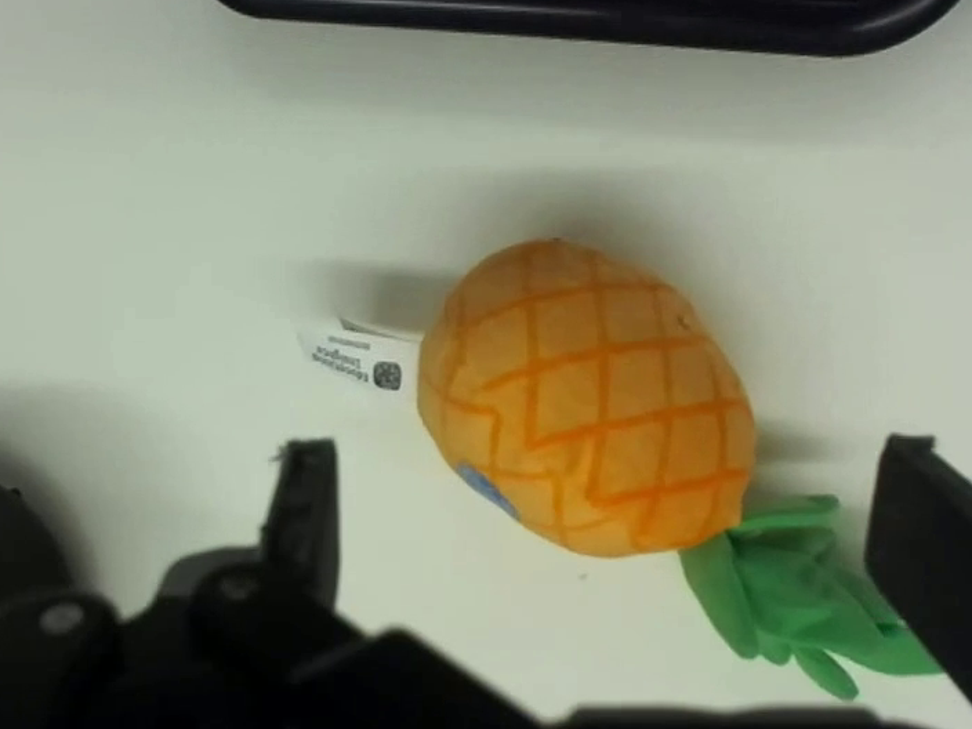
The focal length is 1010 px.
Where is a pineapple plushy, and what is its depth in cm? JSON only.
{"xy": [581, 391], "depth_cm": 26.5}
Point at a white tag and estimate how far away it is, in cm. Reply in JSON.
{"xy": [373, 356], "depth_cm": 34.6}
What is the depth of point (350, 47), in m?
0.35
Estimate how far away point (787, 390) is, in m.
0.33
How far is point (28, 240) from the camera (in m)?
0.40
